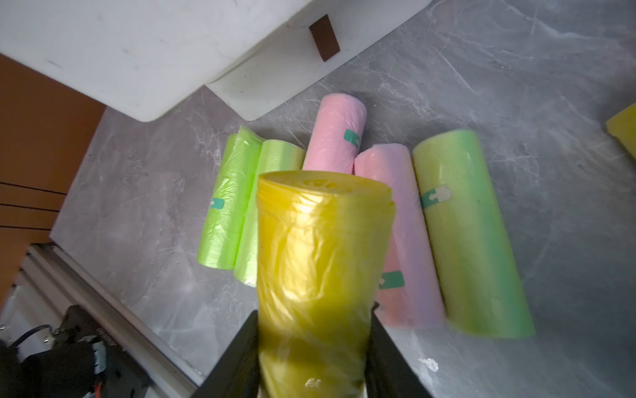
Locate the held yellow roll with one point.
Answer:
[319, 247]

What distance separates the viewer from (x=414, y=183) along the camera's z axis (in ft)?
0.58

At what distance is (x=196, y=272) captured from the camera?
0.28 meters

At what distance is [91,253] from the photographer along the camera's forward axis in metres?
0.37

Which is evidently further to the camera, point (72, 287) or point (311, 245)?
point (72, 287)

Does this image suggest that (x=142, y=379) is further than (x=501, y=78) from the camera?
Yes

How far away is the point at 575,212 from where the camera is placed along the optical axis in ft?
0.54

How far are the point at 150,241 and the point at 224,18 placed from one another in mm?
324

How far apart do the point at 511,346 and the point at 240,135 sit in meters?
0.28

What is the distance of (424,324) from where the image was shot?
0.15 m

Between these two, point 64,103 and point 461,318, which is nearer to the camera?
point 461,318

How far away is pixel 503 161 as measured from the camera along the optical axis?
0.622 feet

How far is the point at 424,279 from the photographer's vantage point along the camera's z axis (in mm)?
156

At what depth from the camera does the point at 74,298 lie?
35.7 centimetres

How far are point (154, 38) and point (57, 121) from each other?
0.54m

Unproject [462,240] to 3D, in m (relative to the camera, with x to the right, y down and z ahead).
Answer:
(0.102, 0.028, 0.150)

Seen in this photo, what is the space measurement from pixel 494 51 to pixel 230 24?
244 mm

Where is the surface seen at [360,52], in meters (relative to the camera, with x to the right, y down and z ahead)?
(0.058, -0.158, 0.265)
